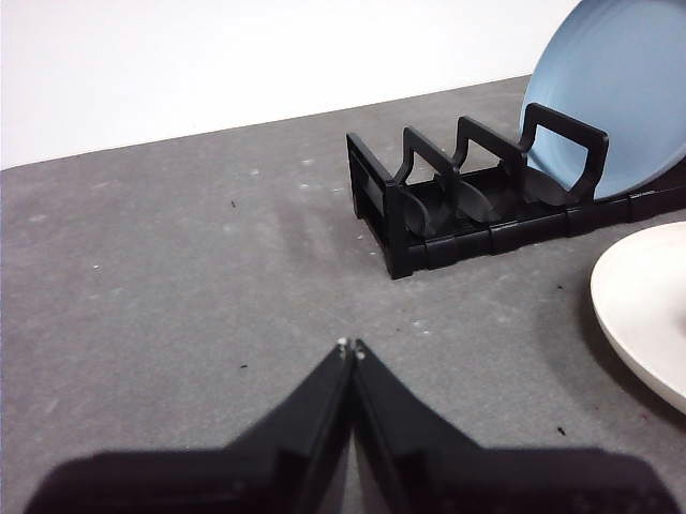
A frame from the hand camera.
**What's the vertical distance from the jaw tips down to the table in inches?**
The tips are 4.7 in up.

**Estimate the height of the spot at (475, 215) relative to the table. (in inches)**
It's 0.8 in up.

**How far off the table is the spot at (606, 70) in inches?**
It's 3.9 in up.

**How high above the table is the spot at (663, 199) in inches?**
Its height is 0.6 in.

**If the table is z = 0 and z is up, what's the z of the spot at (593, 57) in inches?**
It's 4.2 in up.

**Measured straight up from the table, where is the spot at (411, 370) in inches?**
Its height is 0.0 in.

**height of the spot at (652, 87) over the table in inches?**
Its height is 3.8 in.

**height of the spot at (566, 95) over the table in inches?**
It's 3.0 in up.

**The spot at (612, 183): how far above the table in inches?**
Its height is 1.4 in.

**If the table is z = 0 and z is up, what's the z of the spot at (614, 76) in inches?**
Its height is 3.8 in.

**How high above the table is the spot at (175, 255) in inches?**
It's 0.0 in up.

